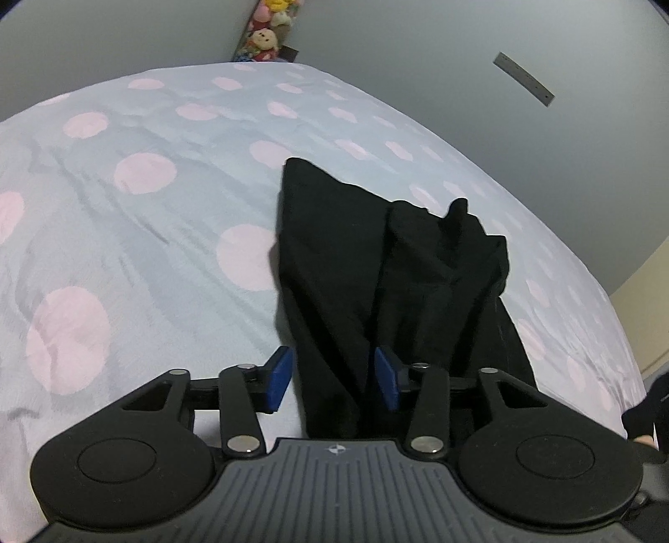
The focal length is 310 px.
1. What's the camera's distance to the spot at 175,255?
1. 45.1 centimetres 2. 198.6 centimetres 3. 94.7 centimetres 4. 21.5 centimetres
4.
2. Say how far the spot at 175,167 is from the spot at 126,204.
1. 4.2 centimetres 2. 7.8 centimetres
2.
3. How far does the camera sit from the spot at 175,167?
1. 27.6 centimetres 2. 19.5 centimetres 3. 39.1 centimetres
1.
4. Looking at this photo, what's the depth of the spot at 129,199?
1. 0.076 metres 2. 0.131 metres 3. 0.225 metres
3.
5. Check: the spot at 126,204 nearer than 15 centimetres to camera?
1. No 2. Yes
1.
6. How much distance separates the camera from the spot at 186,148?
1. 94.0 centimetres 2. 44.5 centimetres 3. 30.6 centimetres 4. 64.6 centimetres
3.
